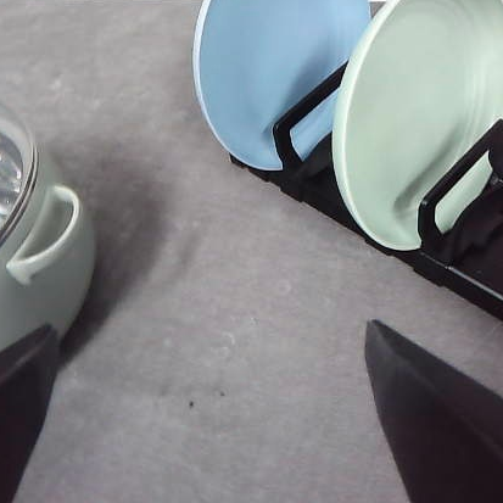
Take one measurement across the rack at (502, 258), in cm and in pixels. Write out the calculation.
True size ≈ 12.7 cm
Edge pixels: (410, 265), (497, 121)
Apparent size = √((497 − 410)² + (265 − 121)²) = 168 px
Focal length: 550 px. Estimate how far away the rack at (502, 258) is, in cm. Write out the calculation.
Distance = focal length × true size / apparent size = 550 × 12.7 / 168 = 41.6 cm
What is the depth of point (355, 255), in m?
0.462
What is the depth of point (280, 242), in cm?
48.7
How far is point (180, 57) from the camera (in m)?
0.706
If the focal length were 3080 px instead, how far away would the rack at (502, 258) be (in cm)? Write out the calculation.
Distance = focal length × true size / apparent size = 3080 × 12.7 / 168 = 232.8 cm
